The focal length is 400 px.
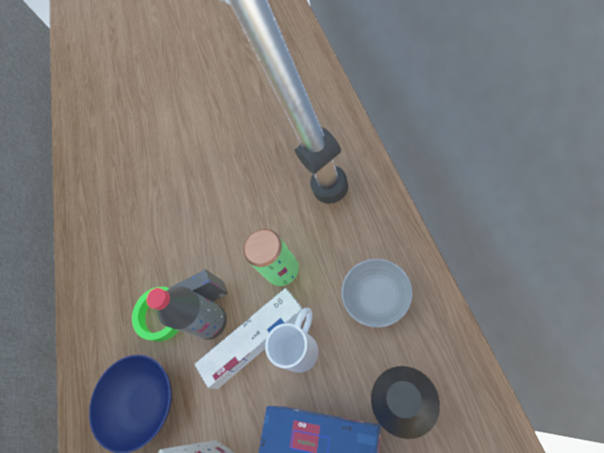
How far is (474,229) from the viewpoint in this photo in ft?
2.815

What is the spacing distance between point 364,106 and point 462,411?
1167 mm

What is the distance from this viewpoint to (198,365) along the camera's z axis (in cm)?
67.8

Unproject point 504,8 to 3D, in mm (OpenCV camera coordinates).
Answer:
(233, -251, 461)

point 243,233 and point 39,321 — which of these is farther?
point 39,321

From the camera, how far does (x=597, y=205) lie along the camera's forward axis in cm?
43.7

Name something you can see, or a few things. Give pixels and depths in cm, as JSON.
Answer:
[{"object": "box", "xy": [246, 340], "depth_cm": 67.6}, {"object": "bottle", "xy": [188, 311], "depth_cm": 61.9}, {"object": "can", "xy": [271, 257], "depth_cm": 63.6}, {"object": "bowl", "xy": [377, 293], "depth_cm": 69.3}]

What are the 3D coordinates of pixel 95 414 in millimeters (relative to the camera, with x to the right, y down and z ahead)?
(-353, 322, 686)

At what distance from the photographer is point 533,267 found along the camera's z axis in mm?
650

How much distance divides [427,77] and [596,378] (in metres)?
0.580

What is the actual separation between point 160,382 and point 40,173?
32.52 inches

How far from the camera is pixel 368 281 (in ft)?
2.310

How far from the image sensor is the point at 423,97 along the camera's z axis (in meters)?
0.845

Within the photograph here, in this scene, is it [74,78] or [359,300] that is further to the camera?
[74,78]

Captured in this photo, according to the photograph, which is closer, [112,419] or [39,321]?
[112,419]

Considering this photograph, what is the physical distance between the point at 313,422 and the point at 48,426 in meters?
0.679

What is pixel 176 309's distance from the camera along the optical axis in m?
0.605

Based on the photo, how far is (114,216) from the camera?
2.968 ft
